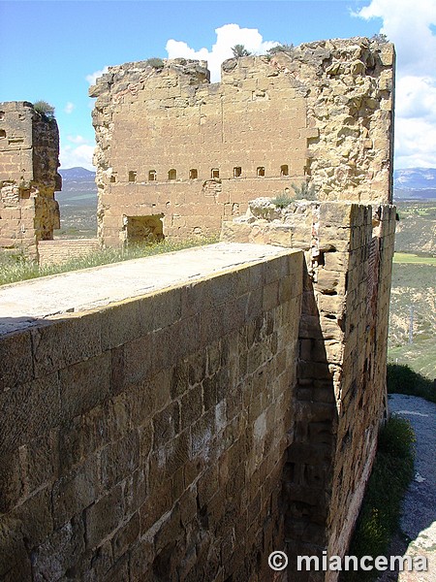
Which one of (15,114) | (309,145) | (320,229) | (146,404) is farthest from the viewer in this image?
(15,114)

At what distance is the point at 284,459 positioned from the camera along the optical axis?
16.8 ft

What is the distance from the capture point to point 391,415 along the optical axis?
452 inches

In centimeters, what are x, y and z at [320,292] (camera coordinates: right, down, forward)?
(95, 1, 514)

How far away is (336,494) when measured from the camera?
5.59 m

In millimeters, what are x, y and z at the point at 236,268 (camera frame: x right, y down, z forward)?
(128, -154, 3738)

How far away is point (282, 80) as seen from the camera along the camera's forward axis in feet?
31.2

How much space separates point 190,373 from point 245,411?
3.17 ft

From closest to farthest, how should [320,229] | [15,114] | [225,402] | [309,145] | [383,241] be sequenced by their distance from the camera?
[225,402] < [320,229] < [383,241] < [309,145] < [15,114]

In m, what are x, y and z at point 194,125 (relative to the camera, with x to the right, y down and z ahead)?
(-0.44, -3.06, 10.22)

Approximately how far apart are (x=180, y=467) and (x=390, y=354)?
19.2m

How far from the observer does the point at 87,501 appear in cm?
232

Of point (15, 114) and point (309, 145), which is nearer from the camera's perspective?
point (309, 145)

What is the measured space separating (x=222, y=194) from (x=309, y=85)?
2410 millimetres

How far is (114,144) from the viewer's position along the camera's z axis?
10898mm

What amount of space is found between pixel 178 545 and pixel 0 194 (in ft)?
35.5

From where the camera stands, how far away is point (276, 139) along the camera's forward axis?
9.71 metres

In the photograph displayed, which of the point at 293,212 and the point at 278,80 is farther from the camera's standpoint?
the point at 278,80

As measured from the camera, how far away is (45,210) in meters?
12.6

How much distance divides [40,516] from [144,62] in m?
9.80

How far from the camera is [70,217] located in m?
58.7

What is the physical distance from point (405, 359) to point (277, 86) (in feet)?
44.1

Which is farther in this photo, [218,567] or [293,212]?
[293,212]
